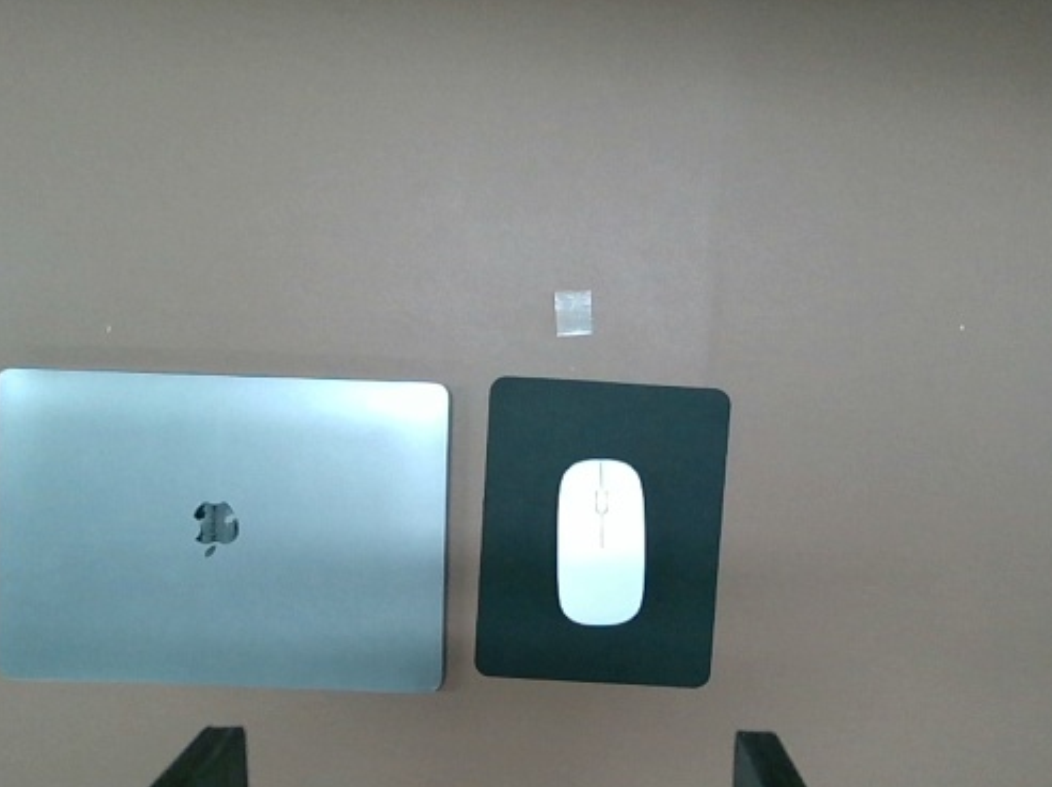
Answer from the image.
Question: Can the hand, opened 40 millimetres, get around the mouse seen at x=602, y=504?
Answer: no

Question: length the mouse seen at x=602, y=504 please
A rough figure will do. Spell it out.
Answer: one hundred thirteen millimetres

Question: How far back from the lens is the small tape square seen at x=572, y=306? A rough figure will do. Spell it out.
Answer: five hundred fifty-two millimetres

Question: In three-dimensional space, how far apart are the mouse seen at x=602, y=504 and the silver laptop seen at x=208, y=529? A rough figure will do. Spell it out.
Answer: two hundred sixty-three millimetres

